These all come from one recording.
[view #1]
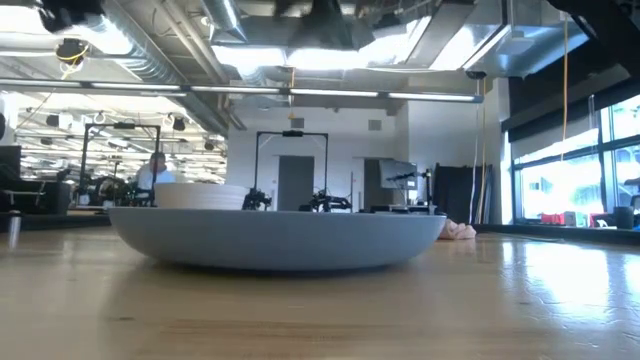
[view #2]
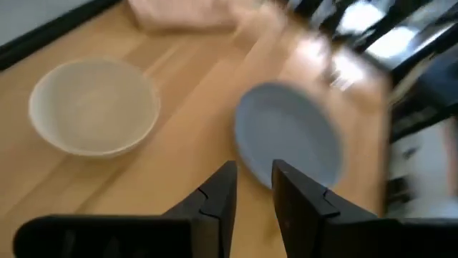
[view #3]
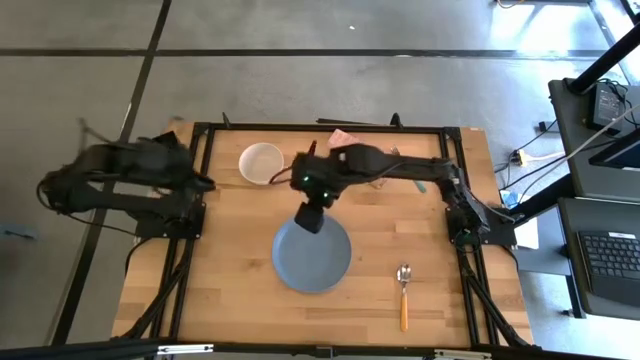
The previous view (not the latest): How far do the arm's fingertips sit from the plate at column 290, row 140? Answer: 40.4 centimetres from the fingertips.
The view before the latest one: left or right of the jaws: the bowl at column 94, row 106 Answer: I'm going with left.
